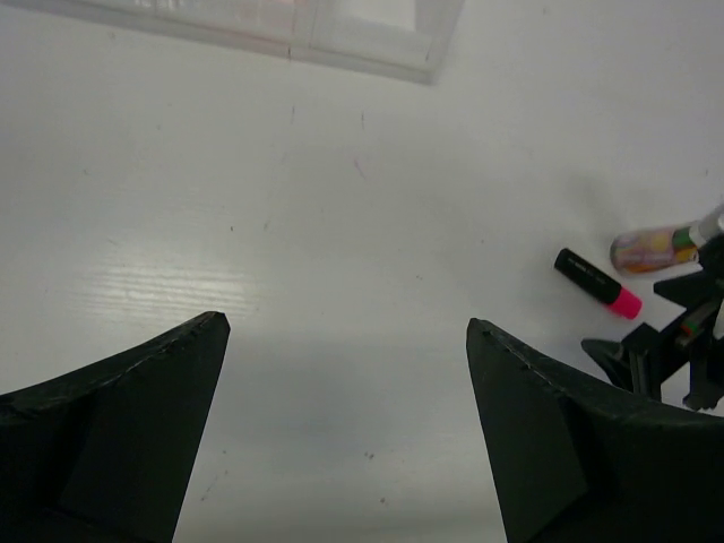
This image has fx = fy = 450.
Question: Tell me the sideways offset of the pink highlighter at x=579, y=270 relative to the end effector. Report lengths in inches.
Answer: The arm's lateral step to align the jaws with the pink highlighter at x=579, y=270 is 8.8 in right.

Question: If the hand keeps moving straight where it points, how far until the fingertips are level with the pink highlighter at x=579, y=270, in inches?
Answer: Moving straight along its axis, the tool tip reaches the level of the pink highlighter at x=579, y=270 after 8.2 in.

